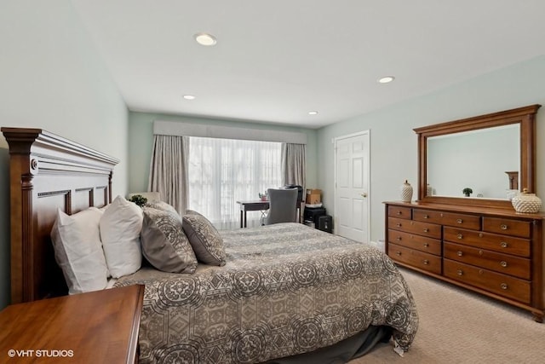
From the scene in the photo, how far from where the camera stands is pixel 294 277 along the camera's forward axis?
5.22 feet

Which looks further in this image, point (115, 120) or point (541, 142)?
point (115, 120)

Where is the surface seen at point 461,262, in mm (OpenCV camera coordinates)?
(2007, 857, 2650)

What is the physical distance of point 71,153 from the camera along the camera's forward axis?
135 cm

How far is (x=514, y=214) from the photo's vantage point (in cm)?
228

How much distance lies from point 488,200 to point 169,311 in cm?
340

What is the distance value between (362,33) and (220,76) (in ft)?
5.25

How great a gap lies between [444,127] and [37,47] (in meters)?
3.93

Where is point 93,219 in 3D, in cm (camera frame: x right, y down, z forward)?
(-101, 21, 142)

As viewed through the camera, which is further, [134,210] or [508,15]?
[508,15]

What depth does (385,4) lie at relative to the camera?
68.7 inches

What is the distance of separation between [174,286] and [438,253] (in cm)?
287

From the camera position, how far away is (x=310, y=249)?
2008mm

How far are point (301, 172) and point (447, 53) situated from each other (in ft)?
12.0

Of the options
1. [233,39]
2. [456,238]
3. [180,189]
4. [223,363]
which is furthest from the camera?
[180,189]

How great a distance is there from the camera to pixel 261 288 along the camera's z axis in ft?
4.88

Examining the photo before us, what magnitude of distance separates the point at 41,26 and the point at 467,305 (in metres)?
3.84

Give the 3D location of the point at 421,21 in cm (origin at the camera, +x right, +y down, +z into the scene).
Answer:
(115, -123, 193)

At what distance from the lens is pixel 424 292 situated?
2.72 metres

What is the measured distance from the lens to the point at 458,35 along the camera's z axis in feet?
6.90

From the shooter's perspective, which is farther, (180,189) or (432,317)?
(180,189)

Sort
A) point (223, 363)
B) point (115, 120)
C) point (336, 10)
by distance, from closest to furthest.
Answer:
point (223, 363)
point (336, 10)
point (115, 120)

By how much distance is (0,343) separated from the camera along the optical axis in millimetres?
596
